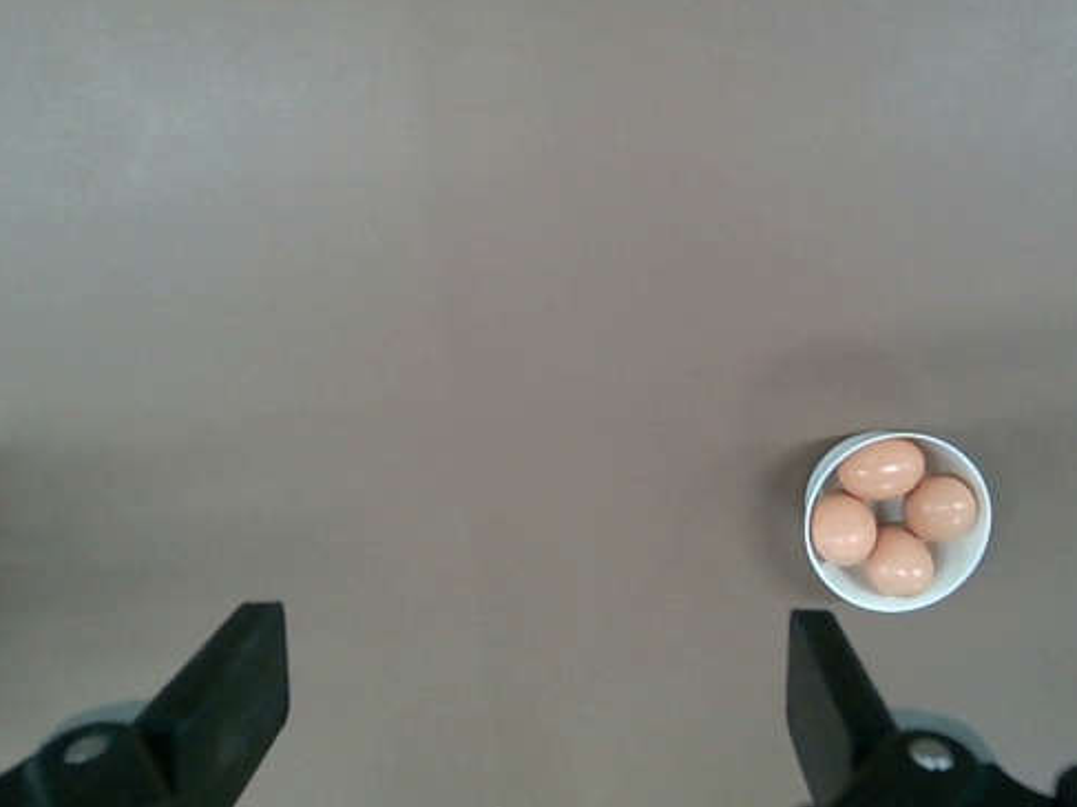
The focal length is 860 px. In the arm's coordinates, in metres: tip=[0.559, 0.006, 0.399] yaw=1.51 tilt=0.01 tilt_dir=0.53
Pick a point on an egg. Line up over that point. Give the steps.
Egg: pixel (843, 522)
Going straight down, the gripper lands at: (575, 333)
Gap right in the image ≈ 0.164 m
Gap up in the image ≈ -0.116 m
Image right, in the arm's axes = (cos(yaw), sin(yaw)) = (cos(1.51), sin(1.51)) = (0.061, 0.998)
Image up, in the arm's axes = (-sin(yaw), cos(yaw)) = (-0.998, 0.061)
Move = gap right × image right + gap up × image up = 0.164 × (0.061, 0.998) + (-0.116) × (-0.998, 0.061) = (0.126, 0.157) m
Target = tip + move = (0.559, 0.006) + (0.126, 0.157) = (0.685, 0.163) m
Distance to move = √(0.126² + 0.157²) = 0.201 m
Already lined up (within 0.02 m)? 0.201 ≥ 0.02, so no
